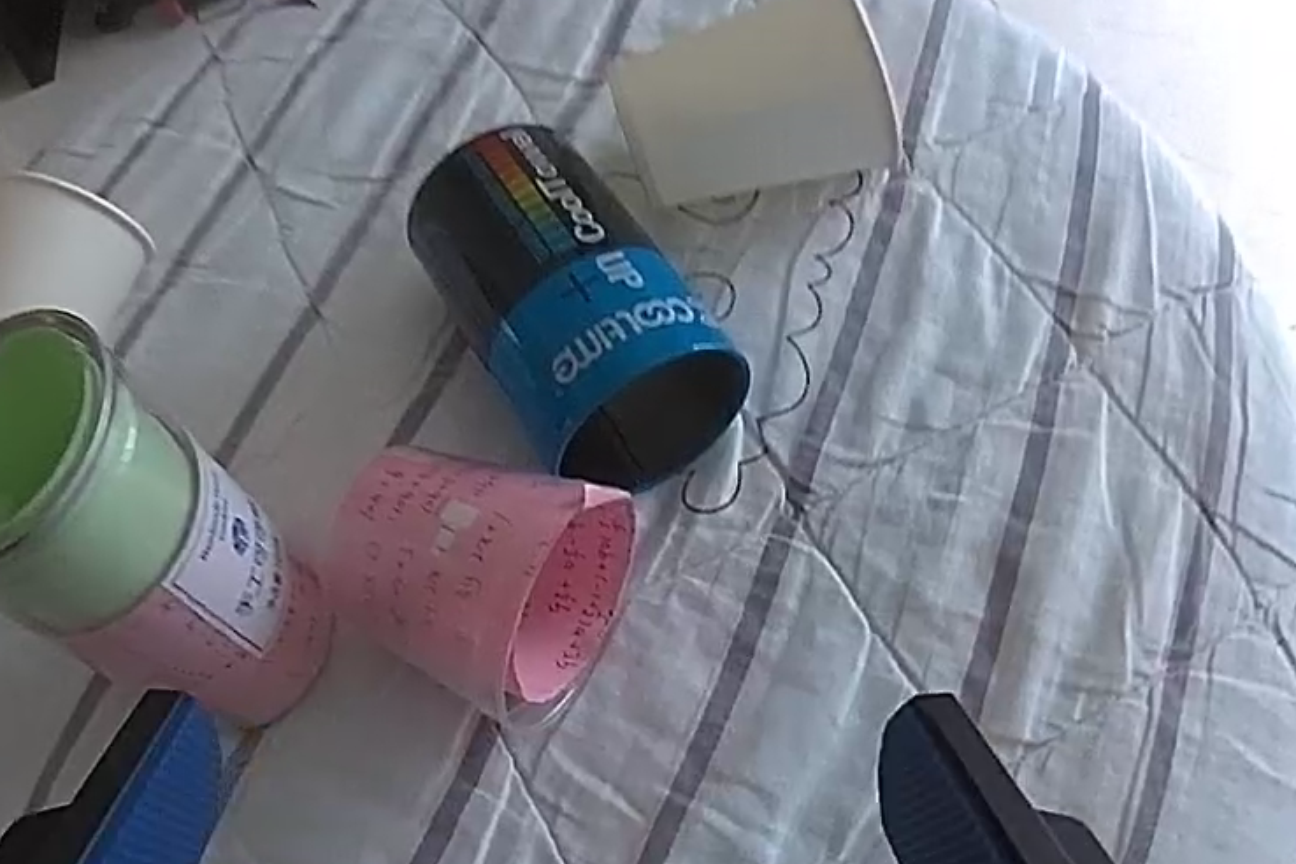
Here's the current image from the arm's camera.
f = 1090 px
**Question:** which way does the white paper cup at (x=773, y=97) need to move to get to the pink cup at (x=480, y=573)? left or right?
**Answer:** left

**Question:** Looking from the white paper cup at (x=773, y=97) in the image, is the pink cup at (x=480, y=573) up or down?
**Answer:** down

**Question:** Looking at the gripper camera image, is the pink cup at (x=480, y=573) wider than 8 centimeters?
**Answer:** no

